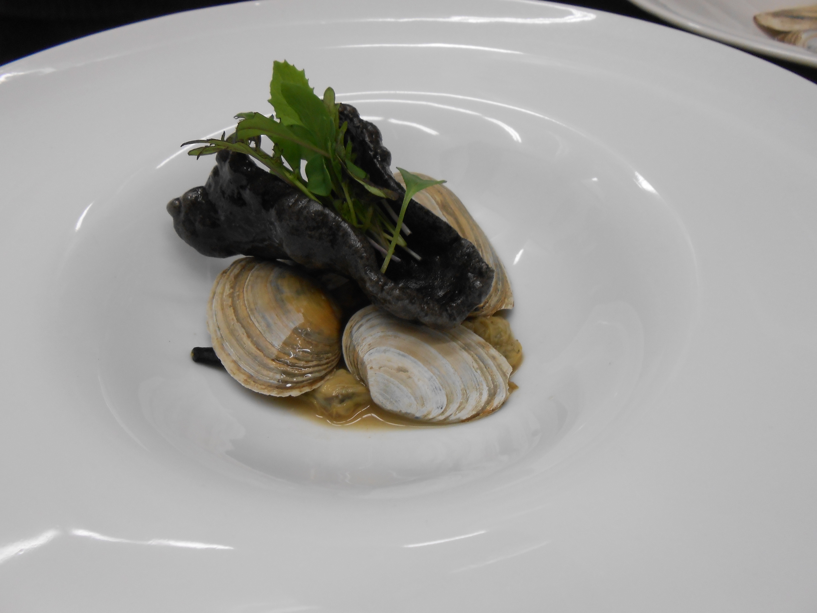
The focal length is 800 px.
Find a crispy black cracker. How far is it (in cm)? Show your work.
Position in the image: (332, 239)
Endpoints: (190, 190), (491, 281)
Span in pixels = √((491 - 190)² + (281 - 190)²) = 314 px
Actual span ≈ 9.4 cm
Distance from the camera = focal length · actual span / span in pixels = 800 · 9.4 / 314 = 23.9 cm
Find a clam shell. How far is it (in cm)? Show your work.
Position in the image: (425, 367)
Endpoints: (343, 341), (507, 395)
Span in pixels = √((507 - 343)² + (395 - 341)²) = 173 px
Actual span ≈ 5.1 cm
Distance from the camera = focal length · actual span / span in pixels = 800 · 5.1 / 173 = 23.6 cm
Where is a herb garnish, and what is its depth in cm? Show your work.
Position in the image: (322, 159)
Endpoints: (241, 113), (417, 255)
Span in pixels = √((417 - 241)² + (255 - 113)²) = 226 px
Actual span ≈ 6.6 cm
Distance from the camera = focal length · actual span / span in pixels = 800 · 6.6 / 226 = 23.4 cm
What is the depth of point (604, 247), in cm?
26.4
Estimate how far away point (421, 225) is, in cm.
24.0
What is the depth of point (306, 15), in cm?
32.2
